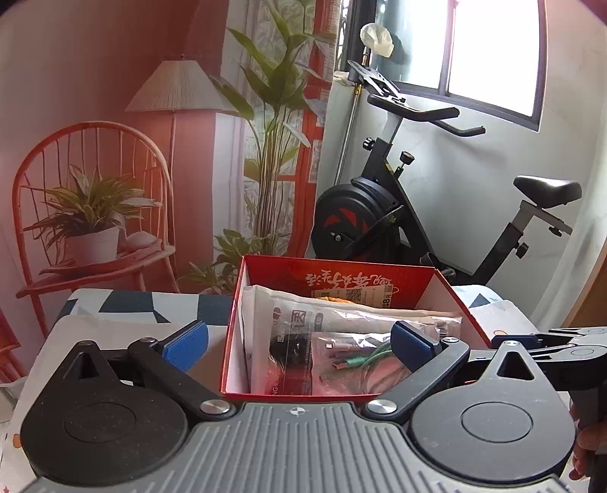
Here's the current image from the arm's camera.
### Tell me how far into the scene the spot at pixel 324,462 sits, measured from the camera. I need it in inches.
1.7

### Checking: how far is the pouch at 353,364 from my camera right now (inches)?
10.6

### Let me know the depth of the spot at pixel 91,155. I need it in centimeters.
45.9

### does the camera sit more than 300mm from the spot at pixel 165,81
Yes

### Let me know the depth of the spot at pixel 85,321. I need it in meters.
0.383

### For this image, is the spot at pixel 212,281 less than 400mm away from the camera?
No

